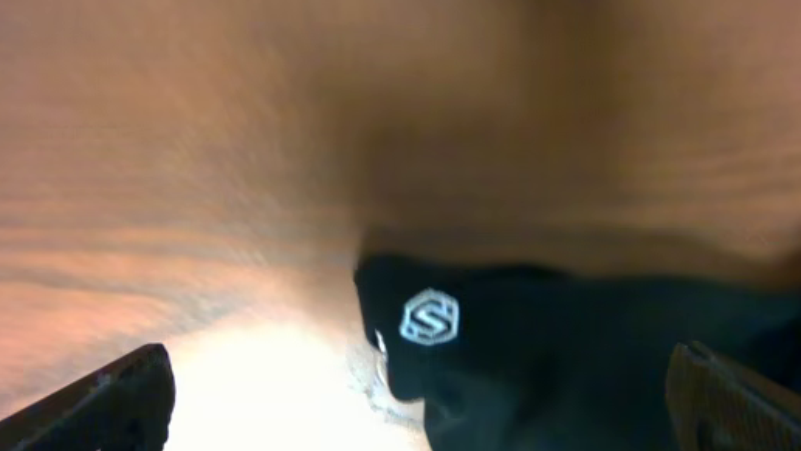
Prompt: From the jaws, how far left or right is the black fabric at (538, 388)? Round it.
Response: Roughly 4 cm to the right.

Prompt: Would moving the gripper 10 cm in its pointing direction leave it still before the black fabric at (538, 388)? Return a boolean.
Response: False

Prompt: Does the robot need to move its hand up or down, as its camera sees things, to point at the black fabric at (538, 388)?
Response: Down, in the image.

